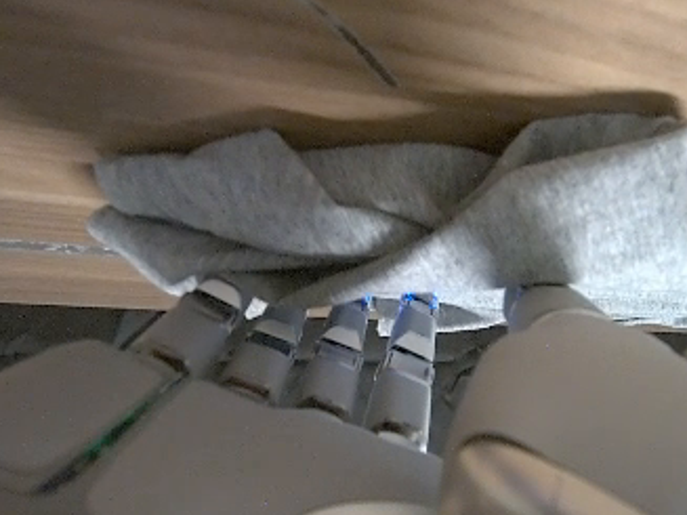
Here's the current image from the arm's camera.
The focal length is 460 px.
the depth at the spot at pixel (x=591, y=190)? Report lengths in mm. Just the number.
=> 93
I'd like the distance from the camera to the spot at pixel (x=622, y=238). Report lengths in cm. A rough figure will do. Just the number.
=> 10
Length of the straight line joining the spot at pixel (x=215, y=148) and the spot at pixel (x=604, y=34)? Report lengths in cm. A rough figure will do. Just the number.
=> 8
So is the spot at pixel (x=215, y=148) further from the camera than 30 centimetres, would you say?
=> no
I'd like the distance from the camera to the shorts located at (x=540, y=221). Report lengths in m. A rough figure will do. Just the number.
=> 0.10
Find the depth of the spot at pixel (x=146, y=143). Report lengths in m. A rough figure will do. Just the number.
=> 0.13
